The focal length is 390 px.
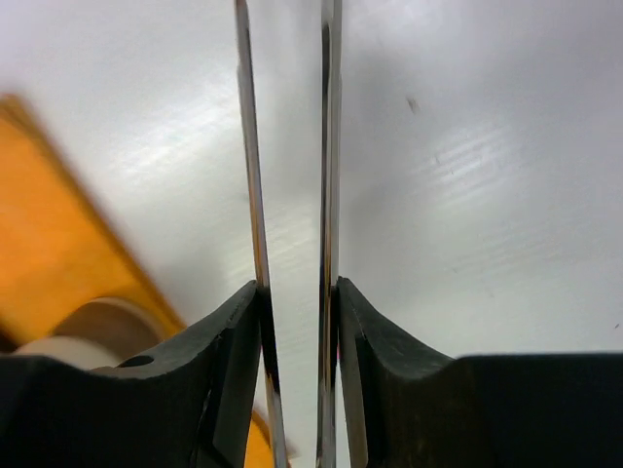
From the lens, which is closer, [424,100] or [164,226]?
[424,100]

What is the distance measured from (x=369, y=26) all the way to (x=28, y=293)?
24.6 cm

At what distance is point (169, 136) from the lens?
0.633 feet

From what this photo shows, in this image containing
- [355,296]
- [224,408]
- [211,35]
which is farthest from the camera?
[211,35]

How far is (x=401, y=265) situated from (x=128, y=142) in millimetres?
156

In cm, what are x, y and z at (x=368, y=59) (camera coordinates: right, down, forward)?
(2.4, -7.8, 17.0)

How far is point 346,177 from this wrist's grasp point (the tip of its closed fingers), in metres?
0.068

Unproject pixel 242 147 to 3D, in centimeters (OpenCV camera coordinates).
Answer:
(-3.5, -4.4, 19.1)

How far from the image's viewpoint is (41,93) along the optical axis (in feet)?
0.624

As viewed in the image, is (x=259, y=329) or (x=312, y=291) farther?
(x=312, y=291)

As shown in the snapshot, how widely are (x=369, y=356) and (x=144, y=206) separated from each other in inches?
6.81

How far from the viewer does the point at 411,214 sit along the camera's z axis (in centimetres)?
19.6

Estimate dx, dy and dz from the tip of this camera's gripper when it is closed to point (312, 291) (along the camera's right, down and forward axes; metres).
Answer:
(0.005, 0.012, 0.071)

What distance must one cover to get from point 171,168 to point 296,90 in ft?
0.250

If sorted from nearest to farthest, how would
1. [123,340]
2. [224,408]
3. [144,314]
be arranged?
[224,408] → [123,340] → [144,314]

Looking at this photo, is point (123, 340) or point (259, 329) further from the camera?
point (123, 340)

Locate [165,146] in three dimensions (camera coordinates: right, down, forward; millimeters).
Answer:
(-75, -46, 195)

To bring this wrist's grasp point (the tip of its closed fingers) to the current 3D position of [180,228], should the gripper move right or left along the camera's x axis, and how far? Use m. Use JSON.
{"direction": "left", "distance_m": 0.068}

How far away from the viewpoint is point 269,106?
18.3 cm

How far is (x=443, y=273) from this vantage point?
208 millimetres

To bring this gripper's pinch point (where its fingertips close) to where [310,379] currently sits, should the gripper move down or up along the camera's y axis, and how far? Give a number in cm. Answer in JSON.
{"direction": "down", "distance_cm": 7.3}

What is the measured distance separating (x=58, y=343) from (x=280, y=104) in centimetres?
16.3

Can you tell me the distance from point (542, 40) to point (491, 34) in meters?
0.022

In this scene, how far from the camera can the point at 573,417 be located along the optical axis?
30 mm

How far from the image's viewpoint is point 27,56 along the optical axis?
0.184 metres

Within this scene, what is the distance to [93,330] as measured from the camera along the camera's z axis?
8.08 inches

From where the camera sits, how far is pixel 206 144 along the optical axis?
7.58 inches
